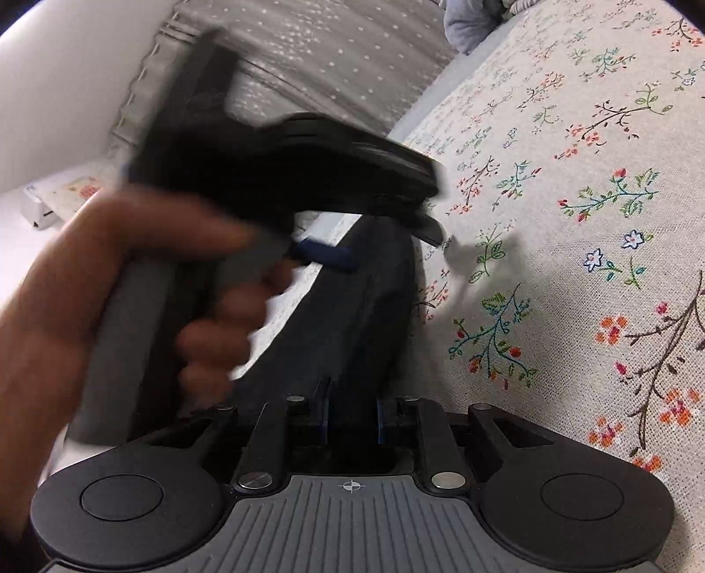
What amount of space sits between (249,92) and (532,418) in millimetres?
2489

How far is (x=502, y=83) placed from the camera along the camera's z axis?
0.278 metres

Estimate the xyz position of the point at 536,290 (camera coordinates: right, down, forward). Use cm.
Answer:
(8.3, -0.9, 13.7)

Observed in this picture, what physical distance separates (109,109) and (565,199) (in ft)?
9.762

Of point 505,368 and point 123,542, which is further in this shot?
point 505,368

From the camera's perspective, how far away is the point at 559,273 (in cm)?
12.7

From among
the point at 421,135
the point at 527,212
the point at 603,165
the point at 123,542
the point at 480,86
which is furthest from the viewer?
the point at 421,135

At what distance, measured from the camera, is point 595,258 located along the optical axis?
0.364 ft

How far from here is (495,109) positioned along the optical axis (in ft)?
0.860

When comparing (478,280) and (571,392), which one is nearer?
(571,392)

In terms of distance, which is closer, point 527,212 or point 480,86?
point 527,212

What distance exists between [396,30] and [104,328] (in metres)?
2.400

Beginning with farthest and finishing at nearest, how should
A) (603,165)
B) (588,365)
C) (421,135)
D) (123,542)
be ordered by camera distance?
(421,135) > (603,165) > (588,365) > (123,542)

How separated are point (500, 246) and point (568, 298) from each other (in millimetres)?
65

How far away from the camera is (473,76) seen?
16.30 inches

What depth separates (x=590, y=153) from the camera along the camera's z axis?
13.4cm

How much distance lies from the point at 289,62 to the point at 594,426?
2.435 m

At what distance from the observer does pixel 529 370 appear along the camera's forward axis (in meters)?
0.121

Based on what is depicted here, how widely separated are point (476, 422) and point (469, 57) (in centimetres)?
91.5

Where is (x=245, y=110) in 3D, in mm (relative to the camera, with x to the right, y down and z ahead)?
(-775, -1412, 1946)

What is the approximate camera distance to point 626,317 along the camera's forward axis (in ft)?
0.288

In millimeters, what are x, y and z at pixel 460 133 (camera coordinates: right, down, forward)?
(114, -191, 311)

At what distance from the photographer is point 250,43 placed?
5.442 feet
